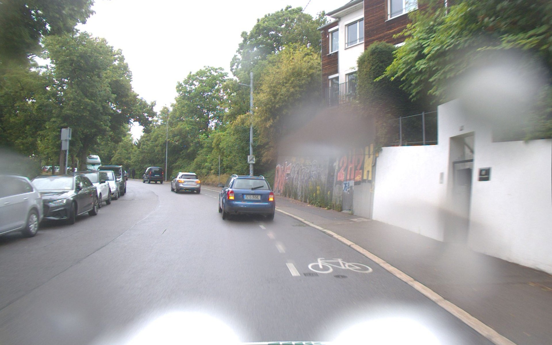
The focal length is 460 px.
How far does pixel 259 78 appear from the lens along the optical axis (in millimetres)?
37956

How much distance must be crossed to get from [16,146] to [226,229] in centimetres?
3125

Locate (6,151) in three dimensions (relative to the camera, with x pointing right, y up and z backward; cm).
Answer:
(-2330, 145, -3949)

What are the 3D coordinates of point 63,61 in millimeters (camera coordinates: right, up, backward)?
(-11684, 5568, -24984)

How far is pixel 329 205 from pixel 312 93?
1158cm

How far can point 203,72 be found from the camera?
61.5 meters

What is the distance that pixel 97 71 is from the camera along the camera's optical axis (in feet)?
86.6

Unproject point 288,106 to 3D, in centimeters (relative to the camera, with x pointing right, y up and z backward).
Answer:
(51, 398, -3045)

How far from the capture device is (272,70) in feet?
103

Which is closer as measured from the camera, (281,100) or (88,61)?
(88,61)

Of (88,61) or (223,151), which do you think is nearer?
(88,61)

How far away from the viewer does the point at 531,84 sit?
7813 mm

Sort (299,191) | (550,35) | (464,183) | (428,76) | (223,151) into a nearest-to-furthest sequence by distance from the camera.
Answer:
(550,35) → (464,183) → (428,76) → (299,191) → (223,151)

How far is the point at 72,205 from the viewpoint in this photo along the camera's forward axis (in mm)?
13417

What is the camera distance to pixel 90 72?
2759cm

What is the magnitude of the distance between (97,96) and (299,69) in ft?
41.9

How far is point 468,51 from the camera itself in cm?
1079

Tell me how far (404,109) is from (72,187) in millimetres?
10940

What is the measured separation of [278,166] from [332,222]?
16.3 metres

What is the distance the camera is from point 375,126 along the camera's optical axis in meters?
15.3

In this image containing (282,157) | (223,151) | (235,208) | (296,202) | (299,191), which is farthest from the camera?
(223,151)

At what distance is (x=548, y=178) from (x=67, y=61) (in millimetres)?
24441

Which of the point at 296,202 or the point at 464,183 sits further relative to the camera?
the point at 296,202
